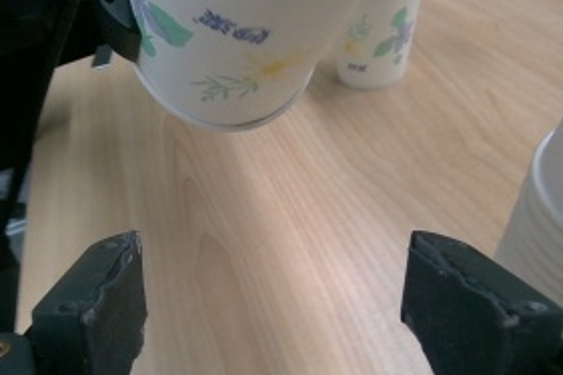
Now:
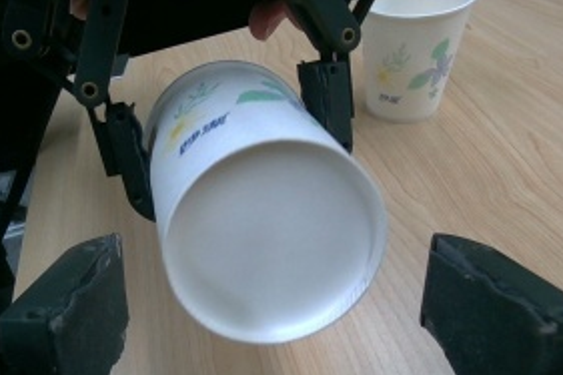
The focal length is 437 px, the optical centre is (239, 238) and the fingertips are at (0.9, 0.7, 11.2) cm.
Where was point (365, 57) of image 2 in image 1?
[332, 29]
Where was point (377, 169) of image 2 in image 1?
[348, 133]
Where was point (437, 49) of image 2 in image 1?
[397, 16]
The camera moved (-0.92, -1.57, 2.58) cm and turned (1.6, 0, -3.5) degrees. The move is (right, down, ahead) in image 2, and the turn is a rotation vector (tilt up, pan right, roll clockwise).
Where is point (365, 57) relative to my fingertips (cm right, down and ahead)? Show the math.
In image 1: (332, 29)
Lens distortion: small
With the camera's turn undone = (332, 29) rotated by (-1.6, 0, 3.5) degrees = (343, 50)
Disparity in x = 343 − 365 = -22 px
Pixels from centre = 343 − 239 = 104 px
Depth = (focal length × move right − pixels from centre × move ahead) ÷ disparity = (437 × (-0.92) − 104 × 2.58) ÷ (-22) = (-402.04 − 268.32) ÷ (-22) = -670.36 ÷ (-22) = 30.5 cm
Right of the camera = (x − centre x) × depth ÷ focal length = (365 − 239) × 30.5 ÷ 437 = 8.8 cm
Down from the camera = (y − centre y) × depth ÷ focal length = (57 − 238) × 30.5 ÷ 437 = -12.6 cm
From the fingertips = (right, down, depth) − fingertips = (8.8, -12.6, 30.5) − (0.9, 0.7, 11.2) = (7.9, -13.3, 19.3) cm
Between the fingers? no
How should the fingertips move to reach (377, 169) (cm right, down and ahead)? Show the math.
In image 1: (348, 133)
Lens distortion: small
With the camera's turn undone = (348, 133) rotated by (-1.6, 0, 3.5) degrees = (353, 153)
Disparity in x = 353 − 377 = -24 px
Pixels from centre = 353 − 239 = 114 px
Depth = (focal length × move right − pixels from centre × move ahead) ÷ disparity = (437 × (-0.92) − 114 × 2.58) ÷ (-24) = (-402.04 − 294.12) ÷ (-24) = -696.16 ÷ (-24) = 29.0 cm
Right of the camera = (x − centre x) × depth ÷ focal length = (377 − 239) × 29.0 ÷ 437 = 9.2 cm
Down from the camera = (y − centre y) × depth ÷ focal length = (169 − 238) × 29.0 ÷ 437 = -4.6 cm
From the fingertips = (right, down, depth) − fingertips = (9.2, -4.6, 29.0) − (0.9, 0.7, 11.2) = (8.3, -5.3, 17.8) cm
Between the fingers? no
